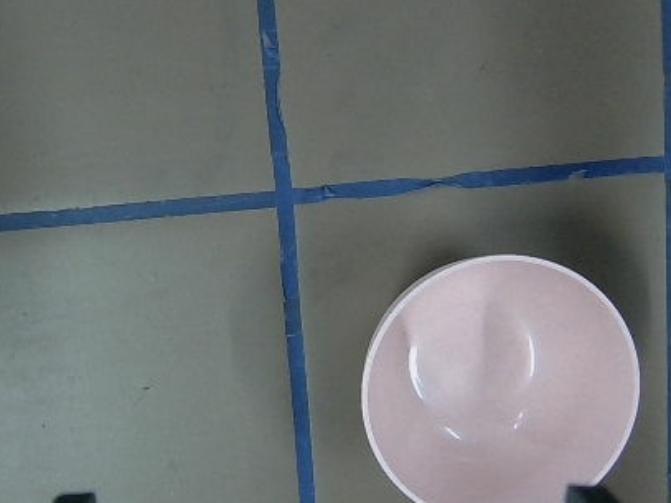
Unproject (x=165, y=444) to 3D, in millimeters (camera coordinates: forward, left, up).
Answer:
(468, 105, -119)

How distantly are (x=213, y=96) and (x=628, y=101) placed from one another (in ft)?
0.809

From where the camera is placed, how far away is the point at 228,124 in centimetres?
44.1

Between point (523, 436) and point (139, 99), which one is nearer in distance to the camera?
point (139, 99)

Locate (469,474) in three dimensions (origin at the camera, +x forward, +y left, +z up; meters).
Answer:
(0.457, -0.077, -0.130)

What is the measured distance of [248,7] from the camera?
1.413 feet

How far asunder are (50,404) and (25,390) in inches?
0.68

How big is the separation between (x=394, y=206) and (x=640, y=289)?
0.533 feet

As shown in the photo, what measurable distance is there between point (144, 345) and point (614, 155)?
30.5 cm

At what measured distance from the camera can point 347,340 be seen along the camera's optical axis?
1.549 ft

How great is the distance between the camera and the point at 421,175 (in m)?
0.460

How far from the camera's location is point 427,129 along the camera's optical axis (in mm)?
455

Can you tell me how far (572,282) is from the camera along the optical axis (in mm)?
413

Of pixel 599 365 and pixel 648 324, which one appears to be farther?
pixel 648 324

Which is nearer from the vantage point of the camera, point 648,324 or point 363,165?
point 363,165

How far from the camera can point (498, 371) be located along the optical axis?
0.481 meters

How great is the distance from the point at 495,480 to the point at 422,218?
158mm

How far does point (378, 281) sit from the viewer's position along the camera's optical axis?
46.8cm

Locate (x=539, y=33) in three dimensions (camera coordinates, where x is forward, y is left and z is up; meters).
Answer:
(0.453, -0.119, 0.128)

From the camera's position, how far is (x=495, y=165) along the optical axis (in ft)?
1.521

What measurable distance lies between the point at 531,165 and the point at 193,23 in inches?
8.53
